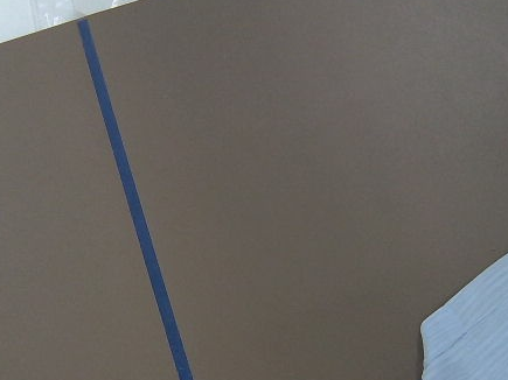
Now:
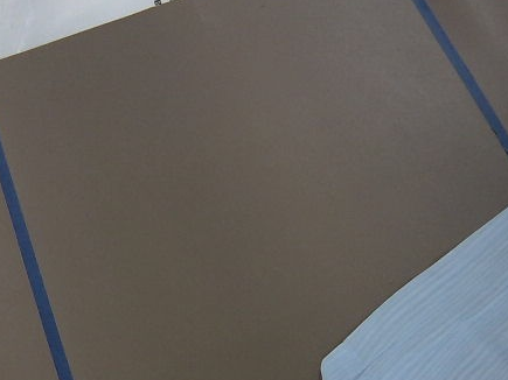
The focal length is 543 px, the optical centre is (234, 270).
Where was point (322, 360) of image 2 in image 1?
[423, 322]
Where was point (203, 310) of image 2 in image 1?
[306, 266]
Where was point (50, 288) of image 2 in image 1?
[155, 236]
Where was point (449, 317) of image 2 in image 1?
out of view
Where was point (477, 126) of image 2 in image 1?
out of view
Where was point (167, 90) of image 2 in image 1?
[274, 47]
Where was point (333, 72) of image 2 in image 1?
[442, 37]
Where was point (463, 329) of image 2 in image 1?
out of view
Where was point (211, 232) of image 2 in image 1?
[315, 190]
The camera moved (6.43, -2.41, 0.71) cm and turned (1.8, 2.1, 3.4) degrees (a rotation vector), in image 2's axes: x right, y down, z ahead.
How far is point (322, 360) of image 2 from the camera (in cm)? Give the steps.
Match in image 1: (423, 322)
Lens distortion: small
Without the rotation = (423, 322) rotated by (-1.8, -2.1, -3.4) degrees = (405, 328)
Parallax in x = 405 − 322 = 83 px
Pixels from centre = 405 − 234 = 171 px
Depth = (focal length × move right − pixels from centre × move ahead) / parallax = (543 × 6.43 − 171 × 0.71) / 83 = (3491.49 − 121.41) / 83 = 3370.08 / 83 = 40.6 cm
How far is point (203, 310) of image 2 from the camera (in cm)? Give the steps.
Match in image 1: (306, 266)
Lens distortion: small
Without the rotation = (306, 266) rotated by (-1.8, -2.1, -3.4) degrees = (286, 279)
Parallax in x = 286 − 203 = 83 px
Pixels from centre = 286 − 234 = 52 px
Depth = (focal length × move right − pixels from centre × move ahead) / parallax = (543 × 6.43 − 52 × 0.71) / 83 = (3491.49 − 36.92) / 83 = 3454.57 / 83 = 41.6 cm
